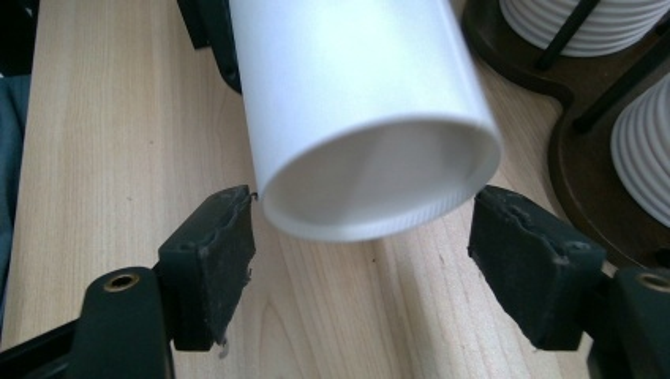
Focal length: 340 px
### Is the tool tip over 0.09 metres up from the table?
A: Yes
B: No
B

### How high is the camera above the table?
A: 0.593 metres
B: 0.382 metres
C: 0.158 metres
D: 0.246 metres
C

